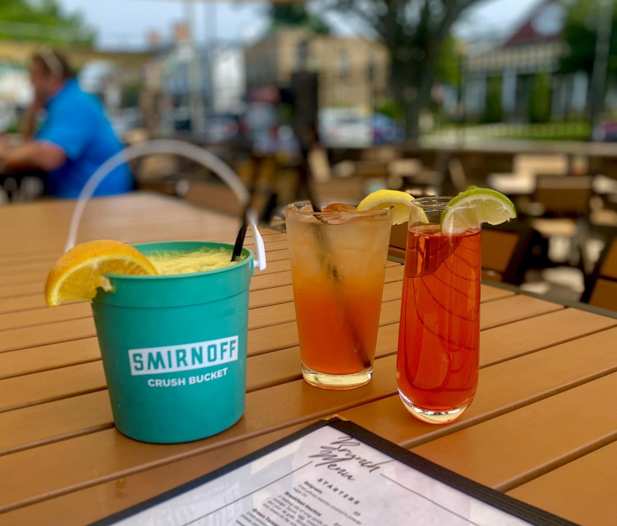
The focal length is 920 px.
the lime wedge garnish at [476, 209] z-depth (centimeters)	61.3
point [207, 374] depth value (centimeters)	61.1
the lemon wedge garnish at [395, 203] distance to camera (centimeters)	68.6
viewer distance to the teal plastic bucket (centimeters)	59.9
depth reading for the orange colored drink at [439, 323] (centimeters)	61.5
